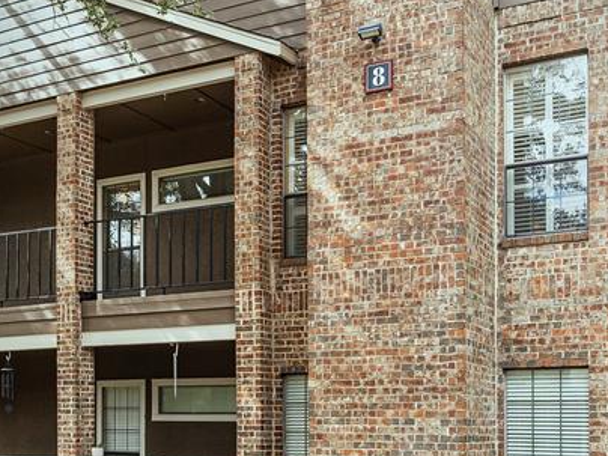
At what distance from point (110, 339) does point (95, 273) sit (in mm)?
1259

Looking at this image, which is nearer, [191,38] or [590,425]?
[590,425]

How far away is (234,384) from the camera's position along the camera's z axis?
1387 cm

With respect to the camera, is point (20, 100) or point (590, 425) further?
point (20, 100)

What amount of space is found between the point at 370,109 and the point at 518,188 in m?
1.86

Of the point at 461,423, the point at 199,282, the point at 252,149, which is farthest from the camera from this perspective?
the point at 199,282

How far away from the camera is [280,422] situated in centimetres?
1071

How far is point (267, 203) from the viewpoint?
36.1 feet

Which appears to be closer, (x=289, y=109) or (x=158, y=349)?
(x=289, y=109)

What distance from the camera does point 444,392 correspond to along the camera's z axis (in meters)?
9.07

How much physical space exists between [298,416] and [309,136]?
3227 millimetres

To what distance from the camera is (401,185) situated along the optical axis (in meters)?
9.68

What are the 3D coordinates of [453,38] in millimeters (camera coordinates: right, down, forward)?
(1514, -1909, 9617)

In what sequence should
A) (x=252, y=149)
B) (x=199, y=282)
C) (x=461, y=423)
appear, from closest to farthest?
(x=461, y=423), (x=252, y=149), (x=199, y=282)

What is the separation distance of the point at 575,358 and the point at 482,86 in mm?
3028

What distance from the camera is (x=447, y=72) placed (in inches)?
377

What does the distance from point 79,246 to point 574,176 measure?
6.27m

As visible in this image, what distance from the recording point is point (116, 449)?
585 inches

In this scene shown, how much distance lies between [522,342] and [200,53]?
5.15 m

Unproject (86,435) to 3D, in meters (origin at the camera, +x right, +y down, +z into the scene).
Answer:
(-2.82, 2.69, 11.86)

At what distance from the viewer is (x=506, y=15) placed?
1044 centimetres

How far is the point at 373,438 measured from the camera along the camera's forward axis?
9417 millimetres

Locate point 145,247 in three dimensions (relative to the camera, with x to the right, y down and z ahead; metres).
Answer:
(-2.31, 0.29, 13.51)
